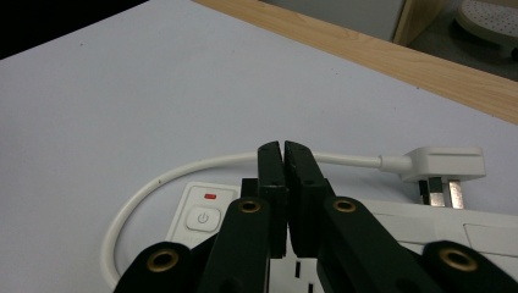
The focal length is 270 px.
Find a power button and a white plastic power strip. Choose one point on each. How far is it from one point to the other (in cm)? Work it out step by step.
Power button: at (204, 216), depth ≈ 14.4 cm
White plastic power strip: at (419, 225), depth ≈ 13.3 cm
Gap in the image plane ≈ 11.0 cm
Depth gap = 14.4 - 13.3 = 1.1 cm
Straight-line distance = √(gap in the image plane² + depth gap²) = √(11.0² + 1.1²) = 11.1 cm
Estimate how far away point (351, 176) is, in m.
0.183
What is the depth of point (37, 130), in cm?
24.1
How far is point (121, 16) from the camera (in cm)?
39.2
